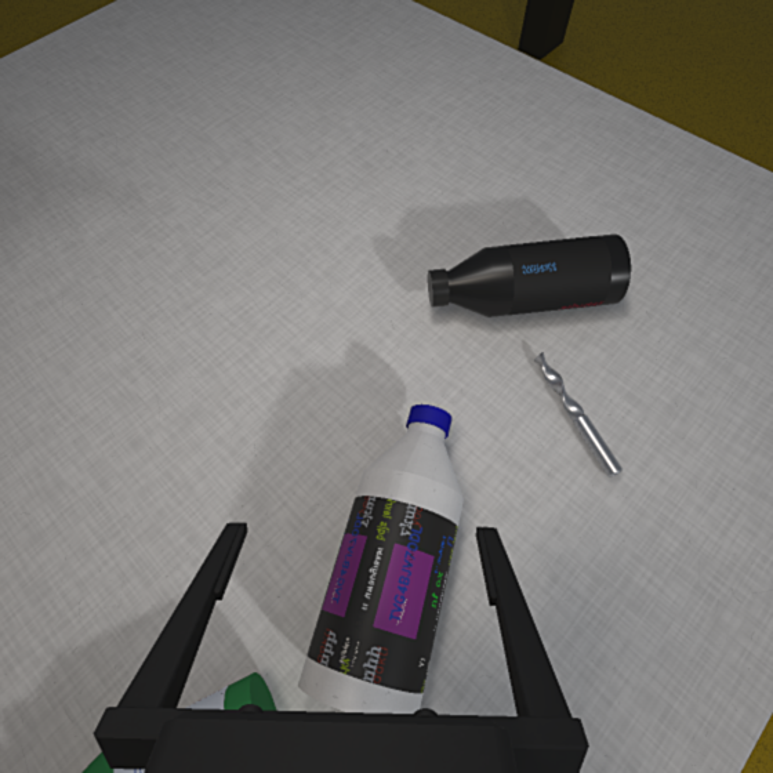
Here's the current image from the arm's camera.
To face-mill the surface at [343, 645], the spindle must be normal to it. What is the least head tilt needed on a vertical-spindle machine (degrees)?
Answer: Roughly 22°.
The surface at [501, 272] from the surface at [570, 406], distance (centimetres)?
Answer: Roughly 11.4 centimetres.
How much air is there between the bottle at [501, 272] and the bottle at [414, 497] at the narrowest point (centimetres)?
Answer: Roughly 9.5 centimetres.
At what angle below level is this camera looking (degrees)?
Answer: Roughly 64°.
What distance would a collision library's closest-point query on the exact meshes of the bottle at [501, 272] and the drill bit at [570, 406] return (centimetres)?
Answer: Roughly 3.4 centimetres.
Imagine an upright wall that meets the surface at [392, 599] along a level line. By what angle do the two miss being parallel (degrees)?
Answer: Roughly 79°.
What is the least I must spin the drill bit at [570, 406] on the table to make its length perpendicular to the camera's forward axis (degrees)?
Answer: Roughly 67°.
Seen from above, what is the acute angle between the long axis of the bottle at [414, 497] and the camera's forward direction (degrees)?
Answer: Roughly 20°.
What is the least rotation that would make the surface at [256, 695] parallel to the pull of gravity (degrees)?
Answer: Roughly 1°.
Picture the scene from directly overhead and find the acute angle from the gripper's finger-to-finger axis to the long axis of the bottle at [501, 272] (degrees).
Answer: Roughly 7°.
